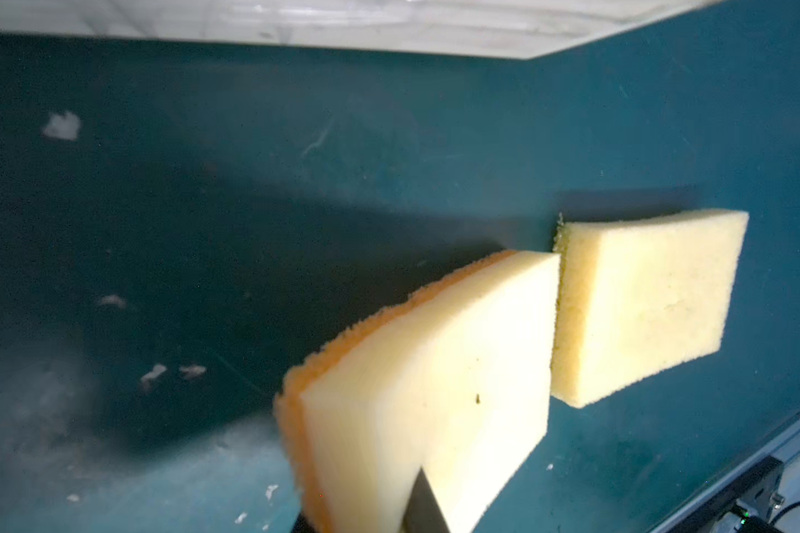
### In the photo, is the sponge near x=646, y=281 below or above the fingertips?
Above.

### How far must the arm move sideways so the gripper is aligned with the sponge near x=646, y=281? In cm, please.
Right 11.6cm.

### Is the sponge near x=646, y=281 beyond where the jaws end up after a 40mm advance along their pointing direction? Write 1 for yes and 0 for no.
1

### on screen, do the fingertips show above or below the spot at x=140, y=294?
Below.

